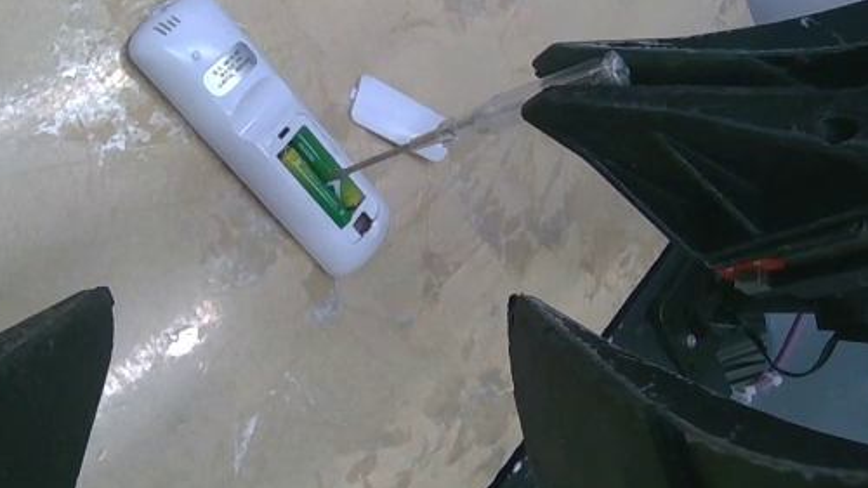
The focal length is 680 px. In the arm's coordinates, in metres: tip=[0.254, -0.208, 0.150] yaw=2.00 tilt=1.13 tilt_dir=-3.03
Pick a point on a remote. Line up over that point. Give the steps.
Remote: pixel (256, 129)
Spot straight below the gripper: (120, 314)
Offset right in the image: about 0.045 m
Offset up in the image: about 0.076 m
Image right, in the arm's axes = (cos(yaw), sin(yaw)) = (cos(2.00), sin(2.00)) = (-0.416, 0.909)
Image up, in the arm's axes = (-sin(yaw), cos(yaw)) = (-0.909, -0.416)
Move = offset right * image right + offset up * image up = 0.045 * (-0.416, 0.909) + 0.076 * (-0.909, -0.416) = (-0.088, 0.009) m
New position = tip + move = (0.254, -0.208) + (-0.088, 0.009) = (0.166, -0.199) m
Length of the move = sqrt((-0.088)^2 + 0.009^2) = 0.088 m
Lined up before the move (within 0.02 m)? 0.088 >= 0.02, so no
